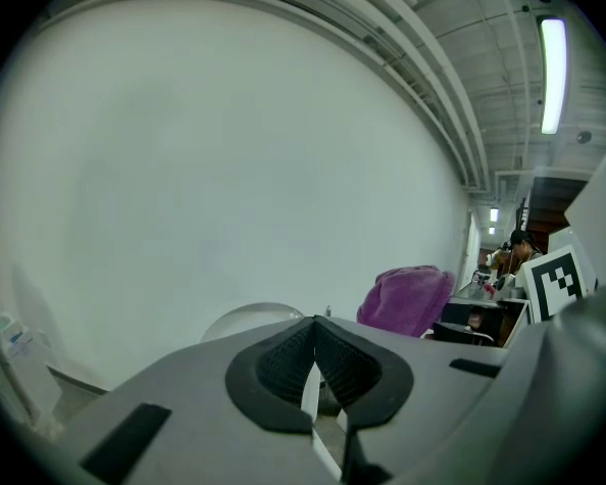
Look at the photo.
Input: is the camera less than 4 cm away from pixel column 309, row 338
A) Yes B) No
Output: B) No
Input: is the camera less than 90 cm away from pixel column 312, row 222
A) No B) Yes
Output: B) Yes
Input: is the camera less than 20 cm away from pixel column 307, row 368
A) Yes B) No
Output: A) Yes
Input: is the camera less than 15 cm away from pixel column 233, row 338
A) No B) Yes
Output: B) Yes
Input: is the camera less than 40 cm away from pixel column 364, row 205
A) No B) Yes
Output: A) No
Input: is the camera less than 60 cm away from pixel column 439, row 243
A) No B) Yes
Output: A) No
